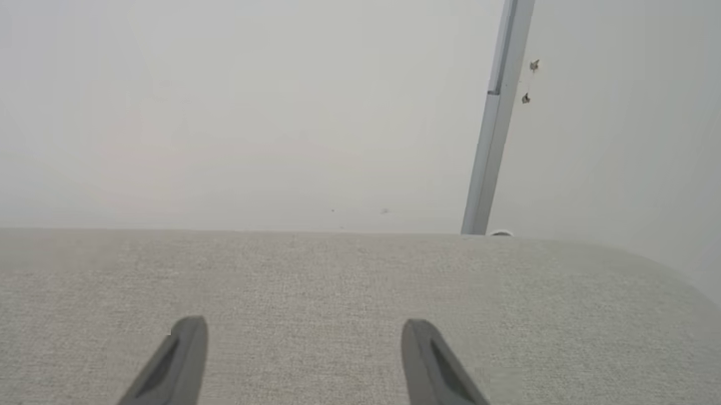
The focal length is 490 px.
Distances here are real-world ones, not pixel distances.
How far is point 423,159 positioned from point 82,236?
38.0cm

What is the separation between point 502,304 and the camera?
348 mm

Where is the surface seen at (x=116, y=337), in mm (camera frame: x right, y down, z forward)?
(-142, 79, 269)

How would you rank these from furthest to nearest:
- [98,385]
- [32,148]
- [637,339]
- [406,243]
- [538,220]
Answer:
[538,220], [32,148], [406,243], [637,339], [98,385]

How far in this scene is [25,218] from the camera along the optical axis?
0.548 meters

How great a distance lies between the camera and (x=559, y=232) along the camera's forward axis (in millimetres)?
716

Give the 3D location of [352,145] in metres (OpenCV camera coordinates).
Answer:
(-0.010, -0.065, 0.580)

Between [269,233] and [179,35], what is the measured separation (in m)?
0.245

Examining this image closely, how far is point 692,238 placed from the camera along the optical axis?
75.1 cm

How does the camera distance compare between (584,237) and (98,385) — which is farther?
(584,237)

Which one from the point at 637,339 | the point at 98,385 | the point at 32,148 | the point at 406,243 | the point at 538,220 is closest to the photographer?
the point at 98,385

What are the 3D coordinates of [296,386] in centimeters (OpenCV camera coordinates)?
(-3.3, 9.7, 25.0)

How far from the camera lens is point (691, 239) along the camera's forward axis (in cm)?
75.0

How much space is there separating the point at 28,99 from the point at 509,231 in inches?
24.25

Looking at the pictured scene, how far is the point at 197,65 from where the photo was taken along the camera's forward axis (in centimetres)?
52.0

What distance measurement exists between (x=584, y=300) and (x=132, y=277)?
0.321 meters

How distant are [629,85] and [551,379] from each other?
0.484 meters

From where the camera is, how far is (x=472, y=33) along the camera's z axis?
0.556 meters

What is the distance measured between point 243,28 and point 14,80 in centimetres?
25.1

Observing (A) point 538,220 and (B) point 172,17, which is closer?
(B) point 172,17

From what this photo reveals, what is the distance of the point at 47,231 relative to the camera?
401 millimetres

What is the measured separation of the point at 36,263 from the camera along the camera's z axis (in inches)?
13.37

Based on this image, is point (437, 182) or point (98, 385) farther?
point (437, 182)
